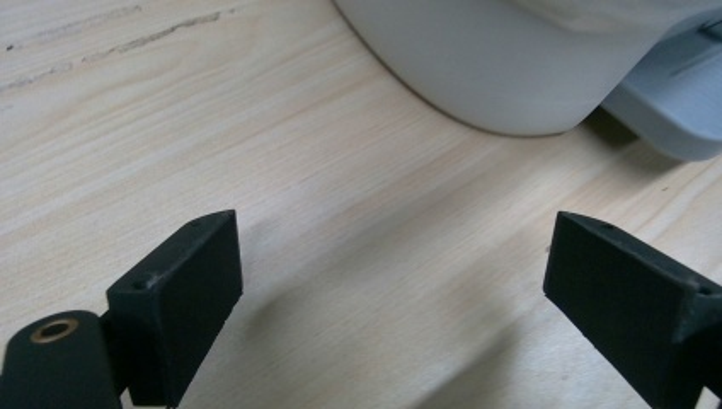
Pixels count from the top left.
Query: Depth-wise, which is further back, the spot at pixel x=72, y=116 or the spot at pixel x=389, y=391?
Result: The spot at pixel x=72, y=116
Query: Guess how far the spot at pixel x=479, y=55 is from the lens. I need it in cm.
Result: 11.6 centimeters
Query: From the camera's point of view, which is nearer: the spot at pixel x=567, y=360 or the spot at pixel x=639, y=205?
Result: The spot at pixel x=567, y=360
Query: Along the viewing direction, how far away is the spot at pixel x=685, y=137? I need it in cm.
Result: 11.1 centimeters
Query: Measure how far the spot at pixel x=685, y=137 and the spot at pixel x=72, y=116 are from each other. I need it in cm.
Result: 21.4 centimeters
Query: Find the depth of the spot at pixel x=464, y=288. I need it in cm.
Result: 11.6 centimeters
